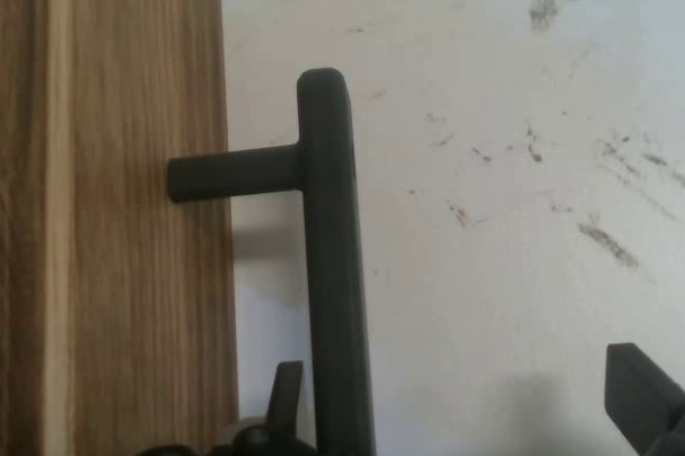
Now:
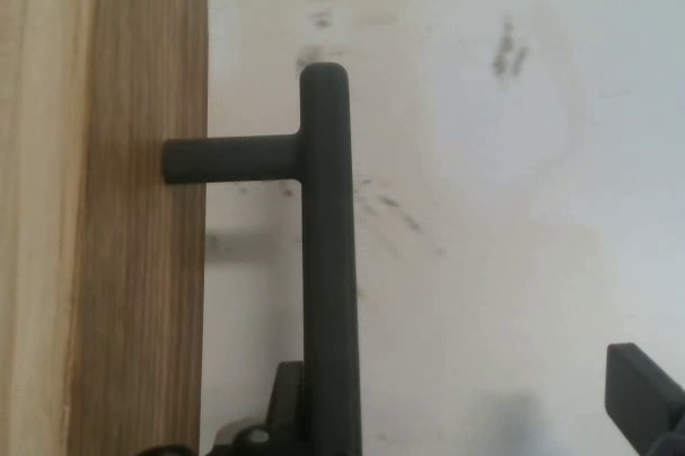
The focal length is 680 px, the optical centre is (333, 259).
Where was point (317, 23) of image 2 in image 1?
out of view
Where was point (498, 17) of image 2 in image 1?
out of view
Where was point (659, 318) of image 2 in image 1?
out of view
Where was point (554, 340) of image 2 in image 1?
out of view
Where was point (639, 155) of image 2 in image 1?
out of view
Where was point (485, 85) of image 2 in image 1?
out of view
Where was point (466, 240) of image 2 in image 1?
out of view
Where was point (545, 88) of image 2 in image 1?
out of view
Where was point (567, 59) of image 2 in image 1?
out of view
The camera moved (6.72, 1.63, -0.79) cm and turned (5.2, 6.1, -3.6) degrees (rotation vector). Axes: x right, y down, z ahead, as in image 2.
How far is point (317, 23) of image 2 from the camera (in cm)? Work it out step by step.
Match in image 1: out of view, so can't triangulate
Depth by eye ≈ 28.9 cm
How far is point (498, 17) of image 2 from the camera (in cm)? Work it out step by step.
Match in image 1: out of view, so can't triangulate
Depth by eye ≈ 28.5 cm
